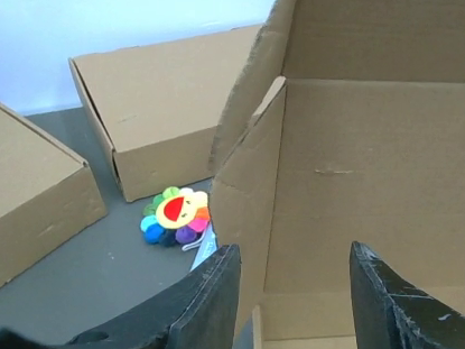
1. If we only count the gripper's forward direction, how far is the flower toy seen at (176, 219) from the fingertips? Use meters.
0.165 meters.
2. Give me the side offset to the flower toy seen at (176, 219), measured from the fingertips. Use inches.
4.3 inches to the left.
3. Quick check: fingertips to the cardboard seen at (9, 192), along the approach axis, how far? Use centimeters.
14.7 centimeters.
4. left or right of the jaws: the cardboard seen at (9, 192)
Left.
